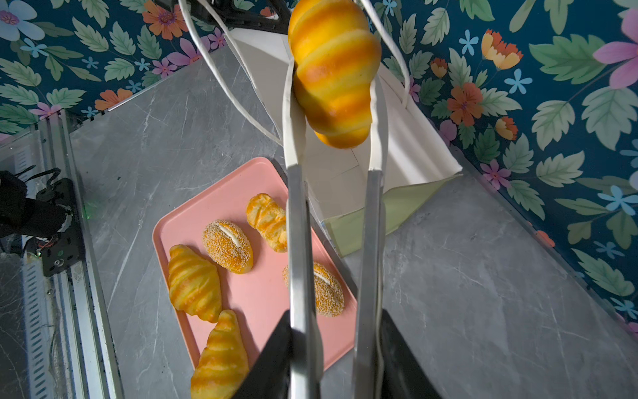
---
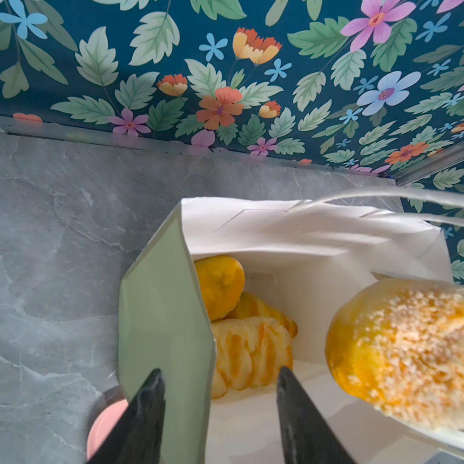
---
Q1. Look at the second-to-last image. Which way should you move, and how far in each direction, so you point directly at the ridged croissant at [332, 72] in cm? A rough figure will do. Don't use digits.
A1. right zero centimetres, then up nine centimetres

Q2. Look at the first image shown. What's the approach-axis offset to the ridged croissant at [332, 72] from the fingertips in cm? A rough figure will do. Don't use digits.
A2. five centimetres

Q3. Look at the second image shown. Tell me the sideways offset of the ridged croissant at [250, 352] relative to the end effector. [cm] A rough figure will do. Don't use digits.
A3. right three centimetres

